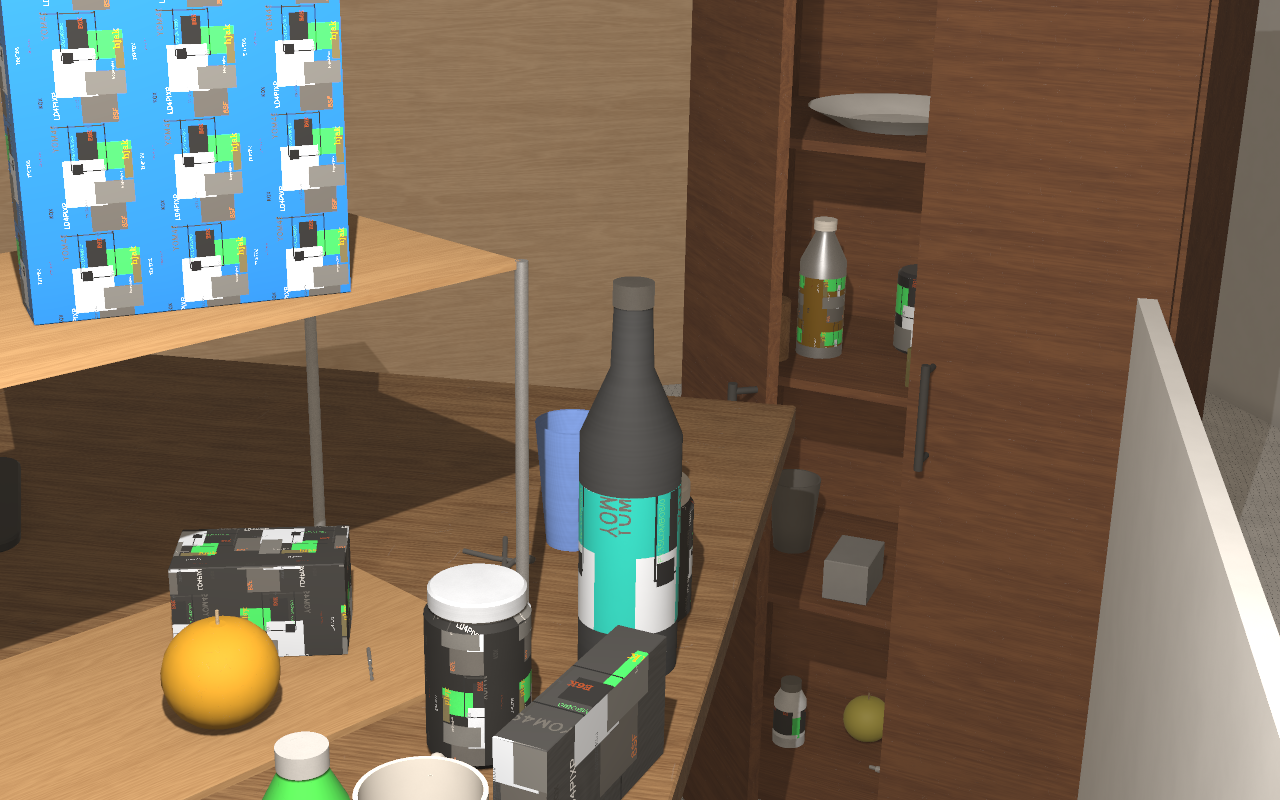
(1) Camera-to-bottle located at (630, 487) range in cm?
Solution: 121.6 centimetres
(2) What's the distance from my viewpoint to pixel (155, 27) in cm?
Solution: 101.0 centimetres
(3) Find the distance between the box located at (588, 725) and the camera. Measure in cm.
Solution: 105.1 centimetres
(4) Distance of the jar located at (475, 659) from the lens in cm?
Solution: 111.8 centimetres
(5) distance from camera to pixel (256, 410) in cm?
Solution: 182.3 centimetres
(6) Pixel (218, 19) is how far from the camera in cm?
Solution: 102.5 centimetres
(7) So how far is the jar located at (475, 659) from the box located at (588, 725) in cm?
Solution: 10.6 centimetres
